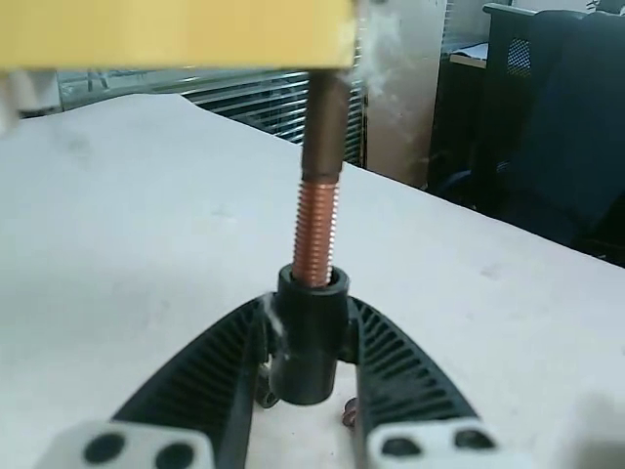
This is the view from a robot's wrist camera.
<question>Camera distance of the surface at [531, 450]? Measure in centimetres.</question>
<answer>24.1cm</answer>
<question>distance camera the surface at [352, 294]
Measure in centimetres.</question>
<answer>33.8cm</answer>
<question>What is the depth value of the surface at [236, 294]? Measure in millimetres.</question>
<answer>323mm</answer>
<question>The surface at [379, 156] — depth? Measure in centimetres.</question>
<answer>163.2cm</answer>
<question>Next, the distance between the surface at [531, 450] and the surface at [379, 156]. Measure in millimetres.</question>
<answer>1453mm</answer>
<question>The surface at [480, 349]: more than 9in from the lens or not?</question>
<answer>yes</answer>
